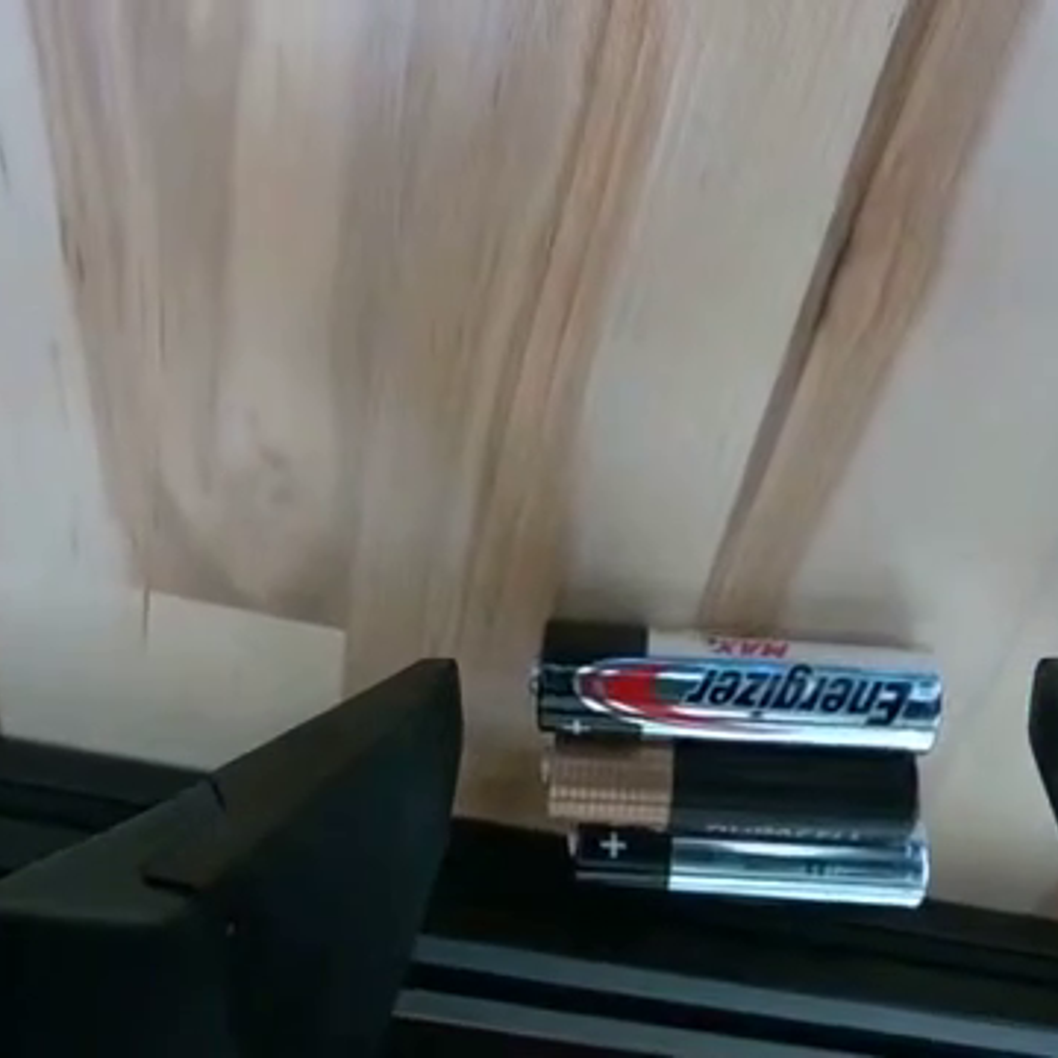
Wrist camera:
What's the span of the black-and-copper battery @ (697, 789) along its longest direction?
=> around 0.045 m
the depth at the black-and-copper battery @ (697, 789)?
=> around 0.114 m
the black-and-silver battery @ (633, 680), width
=> around 0.011 m
Need to know how long the black-and-silver battery @ (633, 680) is before moving on.
=> around 0.046 m
Estimate the distance that separates the black-and-copper battery @ (697, 789) and the black-and-silver battery @ (633, 680).
=> around 0.018 m
